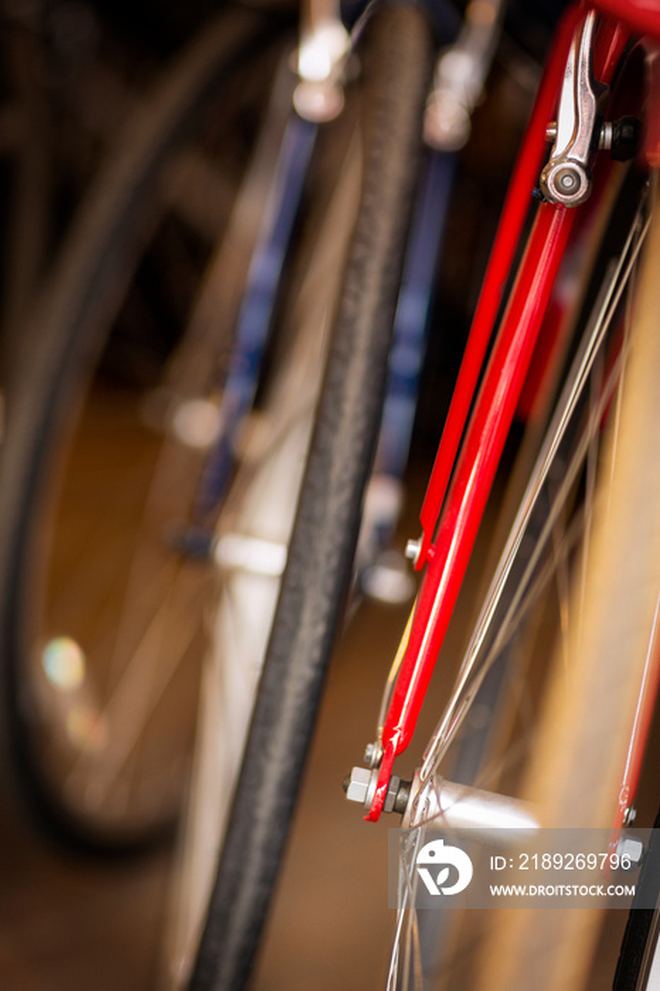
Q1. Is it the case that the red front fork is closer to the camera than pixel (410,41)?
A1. Yep

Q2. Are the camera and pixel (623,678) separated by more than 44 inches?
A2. Nope

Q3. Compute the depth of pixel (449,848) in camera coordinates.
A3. It's 21.3 inches away.

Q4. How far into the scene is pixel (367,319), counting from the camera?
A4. It's 25.1 inches away.

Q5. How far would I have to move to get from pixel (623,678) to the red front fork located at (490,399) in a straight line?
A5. The distance is about 4.8 inches.

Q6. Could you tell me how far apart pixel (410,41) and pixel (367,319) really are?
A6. That's roughly 6.3 inches.

